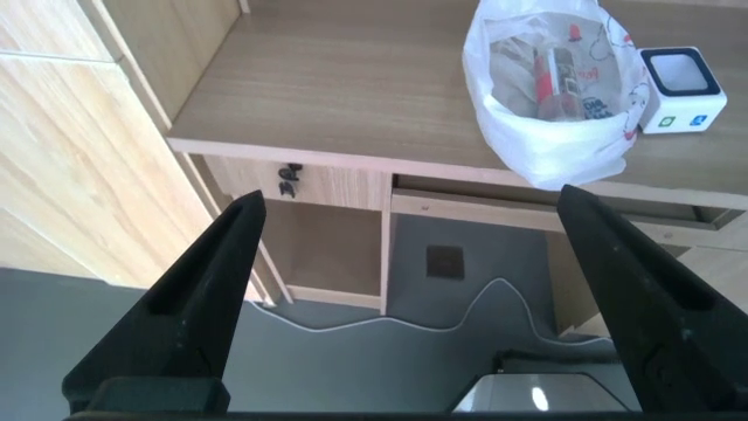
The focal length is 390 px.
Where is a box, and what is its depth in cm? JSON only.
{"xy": [686, 104], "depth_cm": 48.6}
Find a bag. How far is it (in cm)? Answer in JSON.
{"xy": [556, 152], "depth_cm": 40.9}
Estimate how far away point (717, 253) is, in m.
0.605
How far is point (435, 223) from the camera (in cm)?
122.2
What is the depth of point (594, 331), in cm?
96.2
